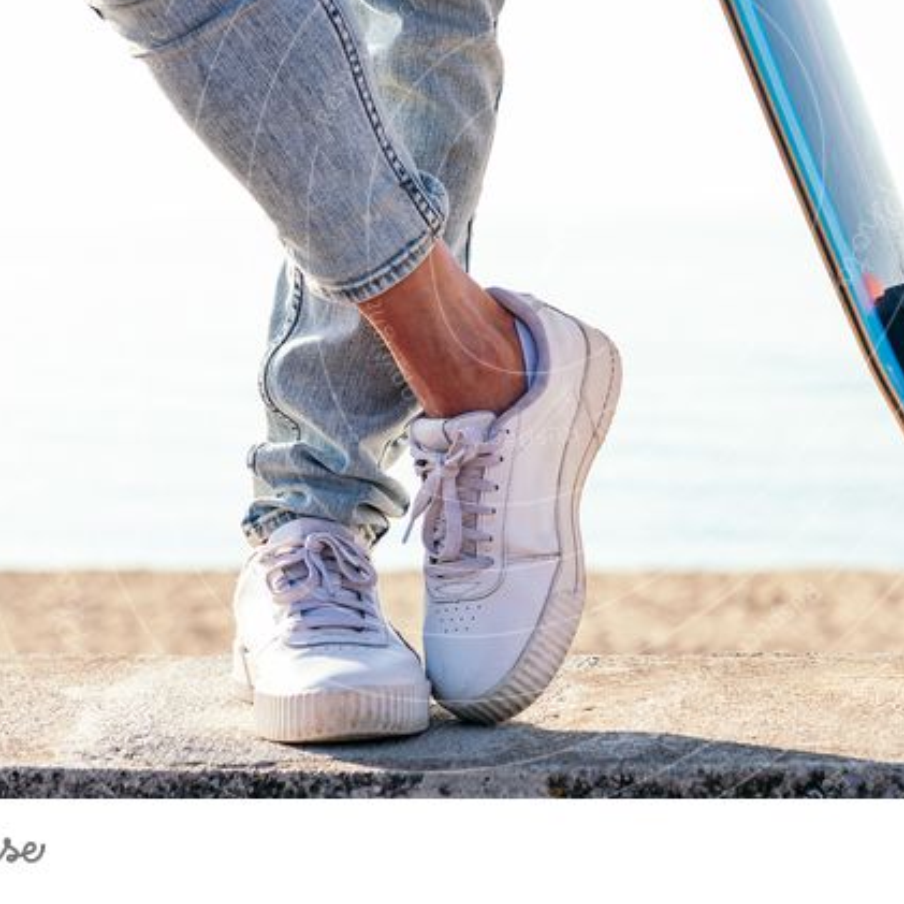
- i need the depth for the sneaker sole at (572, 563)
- roughly 1.55 metres
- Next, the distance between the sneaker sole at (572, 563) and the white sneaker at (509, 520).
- roughly 0.05 metres
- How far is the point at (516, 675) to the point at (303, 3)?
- roughly 0.41 metres
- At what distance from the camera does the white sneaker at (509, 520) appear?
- roughly 1.53 metres
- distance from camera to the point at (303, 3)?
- roughly 1.37 metres
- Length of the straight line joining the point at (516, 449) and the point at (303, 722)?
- roughly 0.19 metres
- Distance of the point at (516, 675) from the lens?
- roughly 1.52 metres
